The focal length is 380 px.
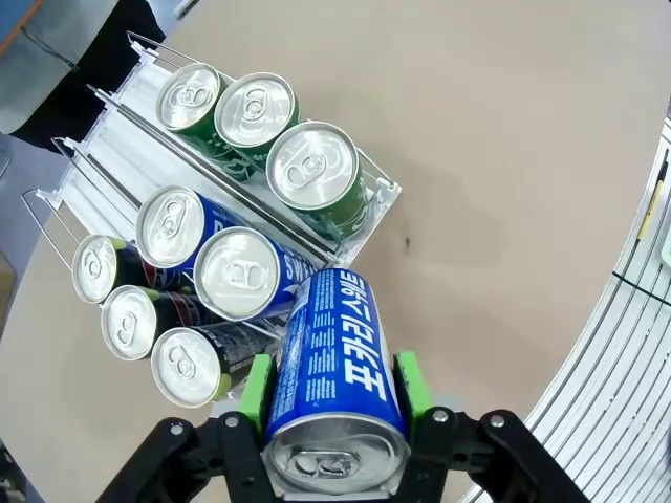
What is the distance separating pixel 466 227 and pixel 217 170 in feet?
0.814

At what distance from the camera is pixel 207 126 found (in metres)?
0.229

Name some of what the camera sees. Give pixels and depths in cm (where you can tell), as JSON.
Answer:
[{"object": "dispenser", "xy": [361, 225]}, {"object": "Pocari Sweat can", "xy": [330, 370], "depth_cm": 12.0}]

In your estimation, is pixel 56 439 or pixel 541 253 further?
pixel 56 439

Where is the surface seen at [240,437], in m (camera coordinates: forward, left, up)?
(0.095, 0.027, -0.051)

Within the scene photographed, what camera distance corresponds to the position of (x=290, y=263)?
0.226 m

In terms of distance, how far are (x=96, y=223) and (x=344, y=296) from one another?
35.7 cm

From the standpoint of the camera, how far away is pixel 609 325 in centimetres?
41.1

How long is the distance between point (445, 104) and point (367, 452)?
12.97 inches

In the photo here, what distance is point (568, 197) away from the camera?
0.312 m

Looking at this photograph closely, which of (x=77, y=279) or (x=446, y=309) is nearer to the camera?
(x=77, y=279)

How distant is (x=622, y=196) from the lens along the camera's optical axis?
302 millimetres

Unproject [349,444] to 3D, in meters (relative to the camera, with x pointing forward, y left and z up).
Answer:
(0.105, -0.004, -0.058)

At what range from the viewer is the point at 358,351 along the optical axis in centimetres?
13.2

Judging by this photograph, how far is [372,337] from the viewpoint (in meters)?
0.147

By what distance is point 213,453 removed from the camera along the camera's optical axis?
0.097m

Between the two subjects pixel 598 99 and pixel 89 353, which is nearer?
pixel 598 99

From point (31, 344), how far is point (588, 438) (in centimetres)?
78.1
